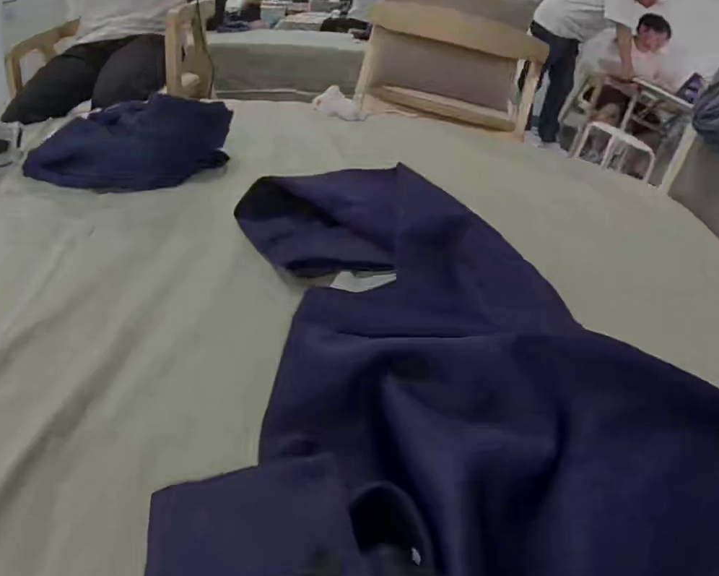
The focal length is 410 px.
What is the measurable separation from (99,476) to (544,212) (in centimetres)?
54.8

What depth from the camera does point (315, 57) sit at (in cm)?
160.9

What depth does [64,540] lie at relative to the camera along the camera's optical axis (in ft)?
0.457

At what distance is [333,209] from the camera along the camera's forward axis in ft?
1.172

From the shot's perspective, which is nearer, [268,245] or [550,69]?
[268,245]

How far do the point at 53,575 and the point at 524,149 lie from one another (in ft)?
2.971

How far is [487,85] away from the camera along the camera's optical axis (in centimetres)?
110.2

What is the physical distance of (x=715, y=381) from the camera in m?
0.308

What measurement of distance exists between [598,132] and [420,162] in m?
1.651

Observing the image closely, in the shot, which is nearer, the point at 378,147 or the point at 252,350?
the point at 252,350

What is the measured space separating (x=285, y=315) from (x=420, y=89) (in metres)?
1.118

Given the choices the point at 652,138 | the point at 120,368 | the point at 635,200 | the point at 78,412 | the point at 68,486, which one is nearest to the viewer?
the point at 68,486

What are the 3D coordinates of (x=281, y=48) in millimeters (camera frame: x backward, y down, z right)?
(-1572, -1033, -321)

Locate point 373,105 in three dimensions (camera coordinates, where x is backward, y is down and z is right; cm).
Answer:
(-127.1, -59.7, 4.4)

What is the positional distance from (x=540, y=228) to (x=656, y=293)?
163 mm

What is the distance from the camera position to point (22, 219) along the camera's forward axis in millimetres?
368

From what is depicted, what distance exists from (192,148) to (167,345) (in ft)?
0.947

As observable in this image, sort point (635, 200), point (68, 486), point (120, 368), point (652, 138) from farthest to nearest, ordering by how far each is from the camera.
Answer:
point (652, 138) → point (635, 200) → point (120, 368) → point (68, 486)

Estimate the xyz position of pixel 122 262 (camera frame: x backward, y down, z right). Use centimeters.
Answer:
(-31.0, -3.0, -19.6)

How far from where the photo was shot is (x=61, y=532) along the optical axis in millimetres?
142

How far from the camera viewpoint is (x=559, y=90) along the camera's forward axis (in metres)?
2.369

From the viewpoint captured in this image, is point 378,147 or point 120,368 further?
point 378,147

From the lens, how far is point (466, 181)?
1.785 ft
